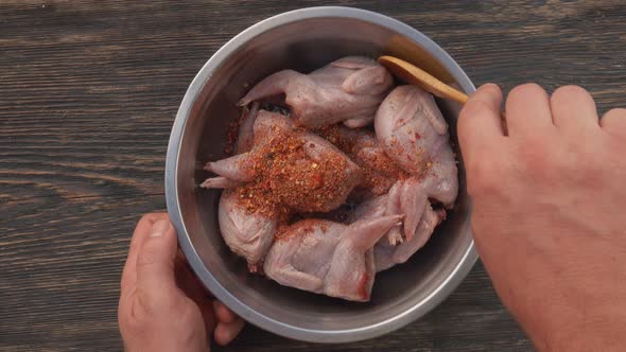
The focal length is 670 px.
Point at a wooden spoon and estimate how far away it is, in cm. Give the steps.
Pixel: (428, 82)
Edge pixels: (379, 57), (507, 128)
Size in pixels = √((507 - 379)² + (128 - 57)²) = 146 px
Real size ≈ 10.7 cm
Depth = focal length × real size / size in pixels = 670 × 10.7 / 146 = 49.1 cm
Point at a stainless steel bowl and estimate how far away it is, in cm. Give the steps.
Pixel: (207, 144)
Edge pixels: (267, 20), (344, 341)
Size in pixels = √((344 - 267)² + (341 - 20)²) = 330 px
Real size ≈ 24.4 cm
Depth = focal length × real size / size in pixels = 670 × 24.4 / 330 = 49.5 cm
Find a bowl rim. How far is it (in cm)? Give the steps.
Pixel: (174, 181)
Edge pixels: (285, 13), (320, 340)
Size in pixels = √((320 - 285)² + (340 - 13)²) = 329 px
Real size ≈ 23.4 cm
Depth = focal length × real size / size in pixels = 670 × 23.4 / 329 = 47.7 cm
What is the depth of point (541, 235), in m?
0.38
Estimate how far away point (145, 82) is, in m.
0.58
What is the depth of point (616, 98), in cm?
57.4
